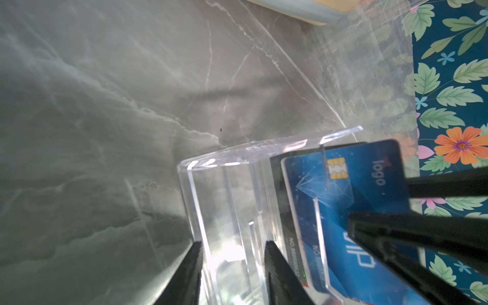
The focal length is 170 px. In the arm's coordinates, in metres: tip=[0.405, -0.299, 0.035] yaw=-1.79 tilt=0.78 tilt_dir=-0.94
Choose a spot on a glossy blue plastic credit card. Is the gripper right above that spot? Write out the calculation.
Glossy blue plastic credit card: at (353, 177)
Going straight down, the gripper lands at: (234, 251)
Gap right in the picture ≈ 0.046 m
Gap up in the picture ≈ 0.038 m
Picture right, in the arm's axes = (cos(yaw), sin(yaw)) = (cos(-1.79), sin(-1.79)) = (-0.217, -0.976)
Picture up, in the arm's axes = (-sin(yaw), cos(yaw)) = (0.976, -0.217)
Move = gap right · picture right + gap up · picture up = 0.046 · (-0.217, -0.976) + 0.038 · (0.976, -0.217) = (0.027, -0.053) m
Goal = tip + move = (0.405, -0.299) + (0.027, -0.053) = (0.432, -0.352) m
Distance to move = √(0.027² + (-0.053)²) = 0.059 m
Lined up (within 0.02 m)? 0.059 ≥ 0.02, so no
